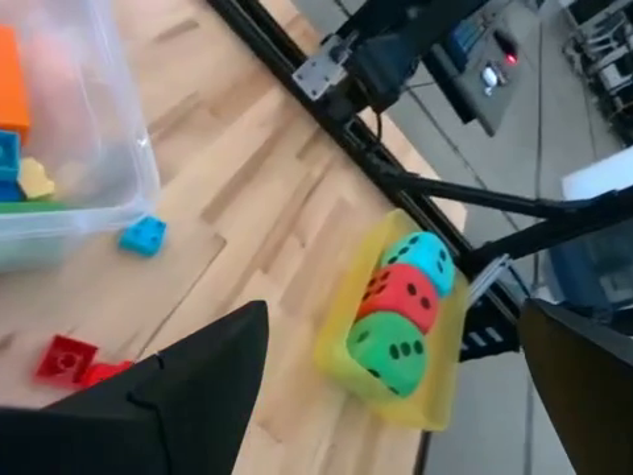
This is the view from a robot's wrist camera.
Query: Q: distance between the spot at x=227, y=451 and the spot at x=511, y=425? Give it in m.
Result: about 2.567 m
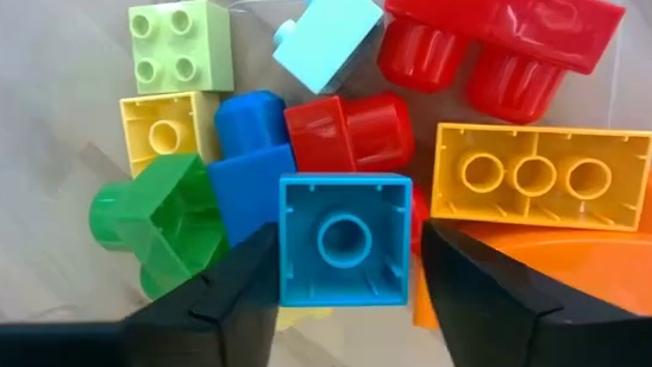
Query: Q: distance between the spot at x=442, y=54 and the spot at x=255, y=353? Give it in m.
Result: about 0.099 m
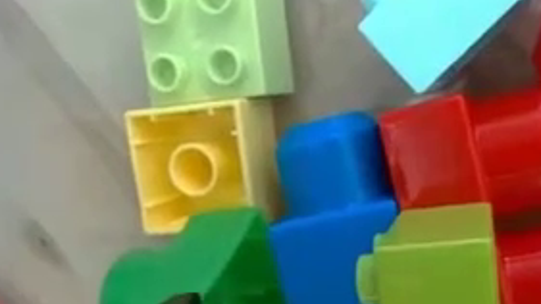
Query: Q: distance between the spot at x=493, y=99 and the spot at x=230, y=133? Give it in m.
Result: about 0.063 m
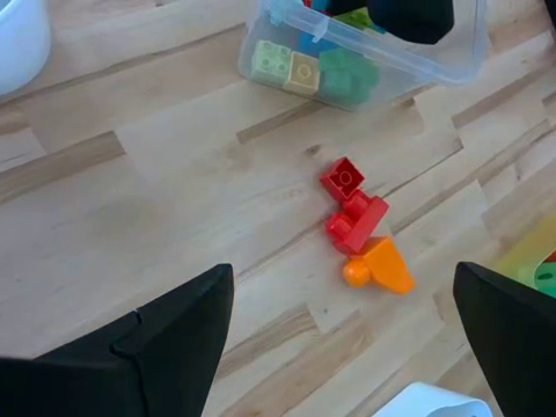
Query: Q: distance between the spot at x=174, y=89 and the spot at x=153, y=308? Give it in m.
Result: about 0.310 m
